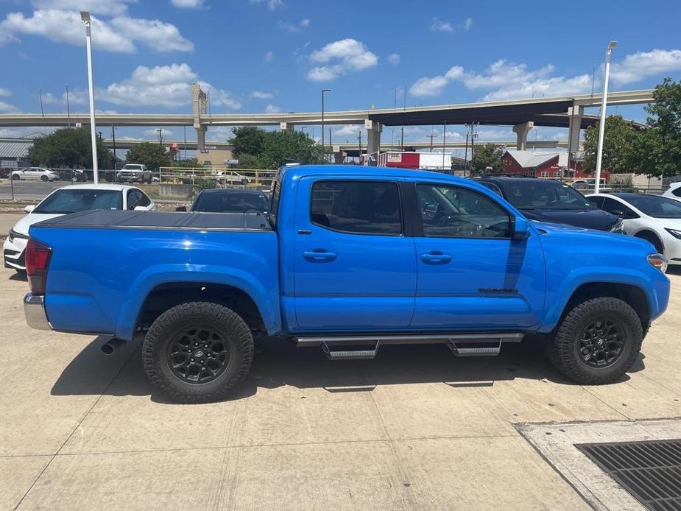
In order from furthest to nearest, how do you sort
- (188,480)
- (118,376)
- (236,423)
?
1. (118,376)
2. (236,423)
3. (188,480)

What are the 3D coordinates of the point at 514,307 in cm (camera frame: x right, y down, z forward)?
(150, 44, 445)

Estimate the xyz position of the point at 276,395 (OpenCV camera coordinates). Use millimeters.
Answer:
(-541, 1184, 4383)

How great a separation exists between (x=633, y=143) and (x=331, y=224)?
26.7m

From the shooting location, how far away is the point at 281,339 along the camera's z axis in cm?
581

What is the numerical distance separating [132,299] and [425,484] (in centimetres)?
246

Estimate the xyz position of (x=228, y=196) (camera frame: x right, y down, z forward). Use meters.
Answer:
(-2.08, -1.10, 9.67)

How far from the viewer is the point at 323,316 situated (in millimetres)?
4195

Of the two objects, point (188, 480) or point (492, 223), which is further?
point (492, 223)

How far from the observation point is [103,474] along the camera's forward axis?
3.21m

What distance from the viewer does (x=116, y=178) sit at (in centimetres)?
3500

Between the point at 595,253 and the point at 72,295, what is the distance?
429cm

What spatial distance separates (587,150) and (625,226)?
148ft

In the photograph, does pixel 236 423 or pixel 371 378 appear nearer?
pixel 236 423

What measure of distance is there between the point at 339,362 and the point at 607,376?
2.47 metres

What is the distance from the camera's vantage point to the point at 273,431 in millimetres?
3787

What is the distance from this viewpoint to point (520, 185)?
380 inches

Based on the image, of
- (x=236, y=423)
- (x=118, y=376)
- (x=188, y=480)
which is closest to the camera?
(x=188, y=480)

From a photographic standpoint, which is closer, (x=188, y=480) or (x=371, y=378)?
(x=188, y=480)

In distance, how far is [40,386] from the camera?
443 cm

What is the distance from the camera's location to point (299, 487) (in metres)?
3.12

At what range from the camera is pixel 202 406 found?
13.7ft

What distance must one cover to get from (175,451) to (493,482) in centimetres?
207
